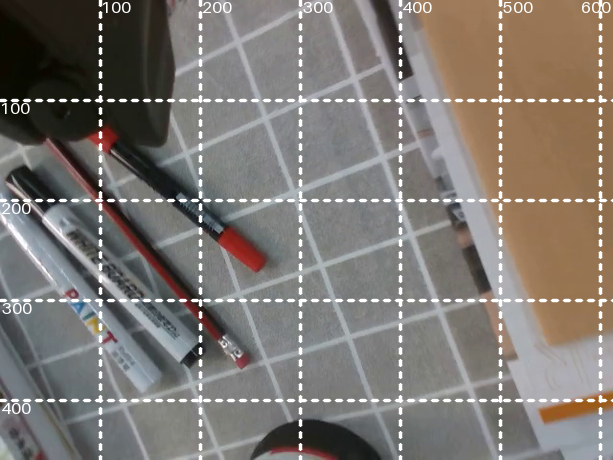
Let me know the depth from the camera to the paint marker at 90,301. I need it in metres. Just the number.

0.320

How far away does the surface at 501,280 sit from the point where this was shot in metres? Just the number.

0.243

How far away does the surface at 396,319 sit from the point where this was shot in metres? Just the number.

0.284

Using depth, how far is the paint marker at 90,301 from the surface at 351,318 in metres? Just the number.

0.144

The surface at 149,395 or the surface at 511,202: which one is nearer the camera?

surface at 511,202

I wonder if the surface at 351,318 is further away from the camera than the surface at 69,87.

yes

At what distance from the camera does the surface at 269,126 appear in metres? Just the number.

0.286

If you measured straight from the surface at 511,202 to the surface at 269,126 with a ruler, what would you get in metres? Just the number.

0.120

